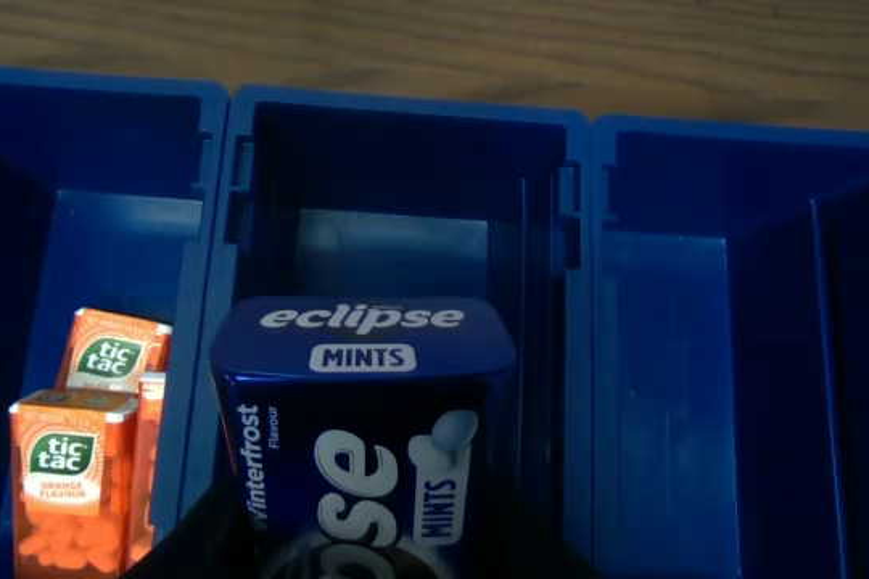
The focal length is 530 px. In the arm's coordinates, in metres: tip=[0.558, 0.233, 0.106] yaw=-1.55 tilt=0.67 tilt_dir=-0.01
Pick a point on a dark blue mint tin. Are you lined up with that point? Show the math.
Dark blue mint tin: pixel (358, 420)
Going straight down, the gripper lands at: (381, 456)
Error right in the picture ≈ -0.004 m
Error up in the picture ≈ 0.009 m
Picture right, in the arm's axes = (cos(yaw), sin(yaw)) = (cos(-1.55), sin(-1.55)) = (0.021, -1.000)
Picture up, in the arm's axes = (-sin(yaw), cos(yaw)) = (1.000, 0.021)
Move = error right · picture right + error up · picture up = -0.004 · (0.021, -1.000) + 0.009 · (1.000, 0.021) = (0.009, 0.004) m
New position = tip + move = (0.558, 0.233) + (0.009, 0.004) = (0.567, 0.237) m
Length of the move = √(0.009² + 0.004²) = 0.010 m
Lined up (within 0.02 m)? 0.010 < 0.02, so yes
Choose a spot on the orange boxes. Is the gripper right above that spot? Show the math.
Orange boxes: pixel (86, 435)
Going straight down, the gripper lands at: (381, 456)
Error right in the picture ≈ -0.094 m
Error up in the picture ≈ -0.004 m
Picture right, in the arm's axes = (cos(yaw), sin(yaw)) = (cos(-1.55), sin(-1.55)) = (0.021, -1.000)
Picture up, in the arm's axes = (-sin(yaw), cos(yaw)) = (1.000, 0.021)
Move = error right · picture right + error up · picture up = -0.094 · (0.021, -1.000) + (-0.004) · (1.000, 0.021) = (-0.006, 0.094) m
New position = tip + move = (0.558, 0.233) + (-0.006, 0.094) = (0.552, 0.327) m
Length of the move = √((-0.006)² + 0.094²) = 0.094 m
Lined up (within 0.02 m)? 0.094 ≥ 0.02, so no
